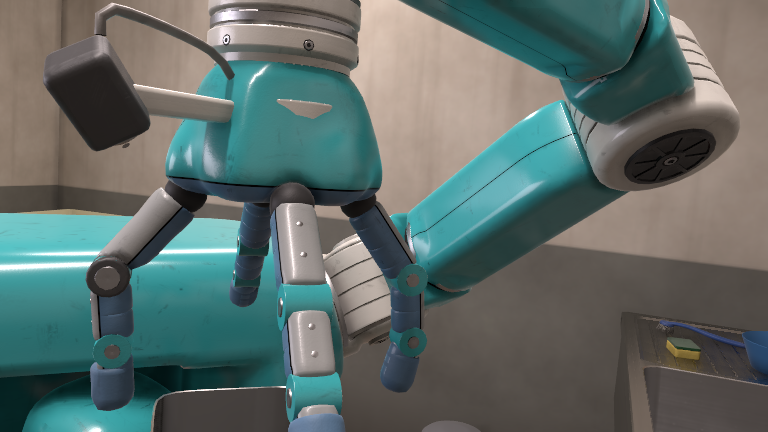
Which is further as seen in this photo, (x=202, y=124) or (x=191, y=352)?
(x=191, y=352)

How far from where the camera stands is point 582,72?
1.068ft

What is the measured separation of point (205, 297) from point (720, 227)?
2034 mm

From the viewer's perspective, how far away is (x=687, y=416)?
151.5 centimetres

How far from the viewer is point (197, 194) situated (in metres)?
0.229

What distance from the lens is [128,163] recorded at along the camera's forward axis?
2920 millimetres

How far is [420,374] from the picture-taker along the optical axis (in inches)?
96.70

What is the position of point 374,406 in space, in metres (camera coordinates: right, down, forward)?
(-0.041, 0.812, 2.540)

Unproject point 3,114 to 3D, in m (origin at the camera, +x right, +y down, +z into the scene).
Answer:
(-1.775, -0.473, 2.778)

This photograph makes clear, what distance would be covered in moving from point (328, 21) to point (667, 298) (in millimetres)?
2179

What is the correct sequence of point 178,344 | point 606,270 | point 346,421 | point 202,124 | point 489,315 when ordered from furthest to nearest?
point 346,421, point 489,315, point 606,270, point 178,344, point 202,124

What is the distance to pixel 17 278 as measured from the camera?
409 millimetres

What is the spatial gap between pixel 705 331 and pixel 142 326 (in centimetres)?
183.0

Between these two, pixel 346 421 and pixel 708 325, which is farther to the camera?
pixel 346 421

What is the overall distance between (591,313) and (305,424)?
2.209m

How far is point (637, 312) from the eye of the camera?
2.145m

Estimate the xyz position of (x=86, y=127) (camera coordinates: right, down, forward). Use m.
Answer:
(-0.080, -0.024, 0.161)

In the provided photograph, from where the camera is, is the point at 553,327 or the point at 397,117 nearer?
the point at 553,327

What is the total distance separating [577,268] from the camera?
7.243ft

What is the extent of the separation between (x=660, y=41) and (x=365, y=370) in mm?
2364

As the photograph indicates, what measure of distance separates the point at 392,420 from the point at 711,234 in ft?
4.693

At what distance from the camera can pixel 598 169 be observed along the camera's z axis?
39.8 centimetres

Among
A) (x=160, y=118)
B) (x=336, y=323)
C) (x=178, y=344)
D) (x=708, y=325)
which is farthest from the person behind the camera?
(x=160, y=118)
